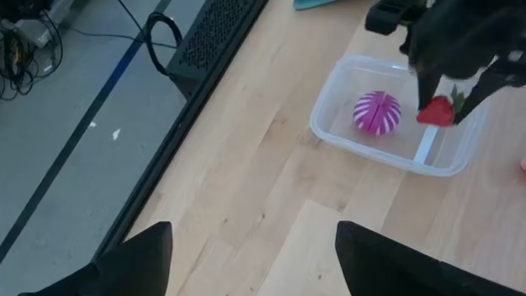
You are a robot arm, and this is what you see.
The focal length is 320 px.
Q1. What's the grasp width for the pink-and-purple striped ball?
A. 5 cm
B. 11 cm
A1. A.

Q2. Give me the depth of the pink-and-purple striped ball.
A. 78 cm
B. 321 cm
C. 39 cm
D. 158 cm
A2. C.

